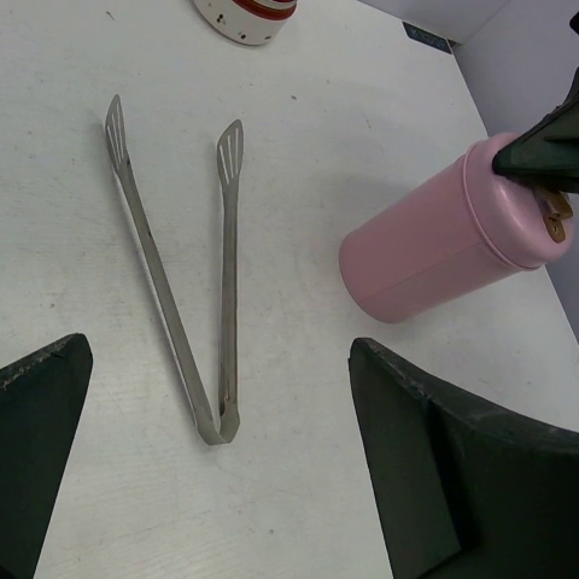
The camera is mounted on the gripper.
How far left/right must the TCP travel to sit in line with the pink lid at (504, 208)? right 19.9 centimeters
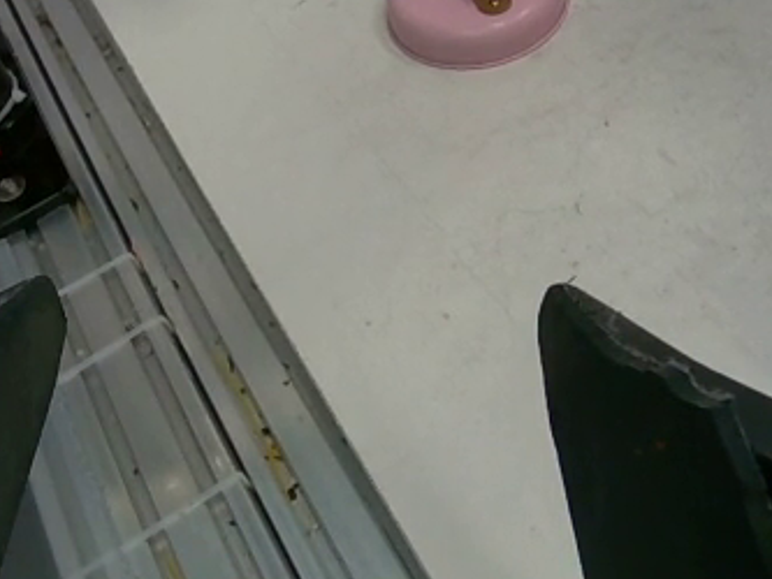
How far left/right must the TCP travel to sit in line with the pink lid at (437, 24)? right 6.2 centimeters
